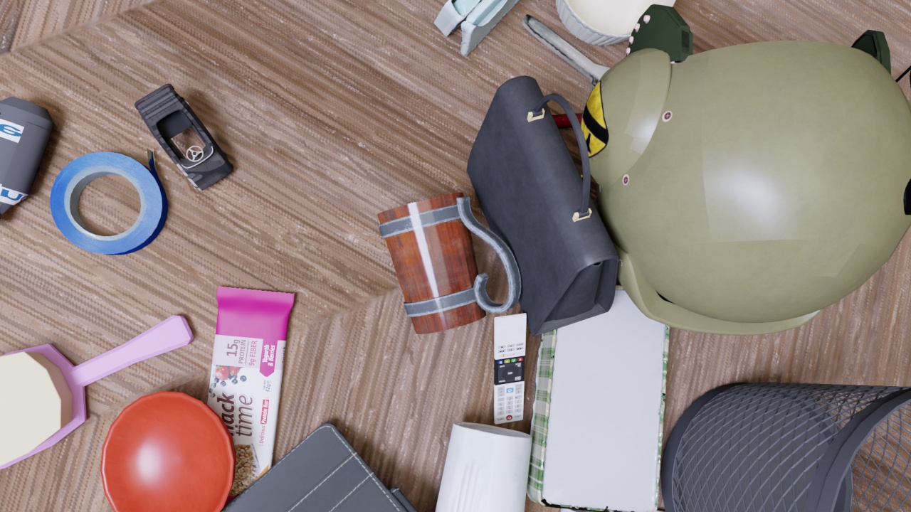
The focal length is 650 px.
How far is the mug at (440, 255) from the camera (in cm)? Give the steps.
Opposite edges: (434, 197), (475, 321)
Real size across the view ≈ 11.5 cm
Size in pixels = sqrt((475 - 434)^2 + (321 - 197)^2) = 131 px
Distance from the camera = focal length * real size / size in pixels = 650 * 11.5 / 131 = 57.1 cm
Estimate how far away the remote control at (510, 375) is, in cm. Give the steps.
Opposite edges: (510, 314), (510, 422)
Real size across the view ≈ 9.7 cm
Size in pixels = 422 - 314 = 108 px
Distance from the camera = focal length * real size / size in pixels = 650 * 9.7 / 108 = 58.4 cm
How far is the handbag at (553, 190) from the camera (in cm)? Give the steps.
Opposite edges: (505, 81), (584, 319)
Real size across the view ≈ 19.7 cm
Size in pixels = sqrt((584 - 505)^2 + (319 - 81)^2) = 251 px
Distance from the camera = focal length * real size / size in pixels = 650 * 19.7 / 251 = 51.0 cm
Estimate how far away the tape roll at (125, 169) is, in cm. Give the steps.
Opposite edges: (50, 204), (167, 204)
Real size across the view ≈ 10.5 cm
Size in pixels = 167 - 50 = 117 px
Distance from the camera = focal length * real size / size in pixels = 650 * 10.5 / 117 = 58.3 cm
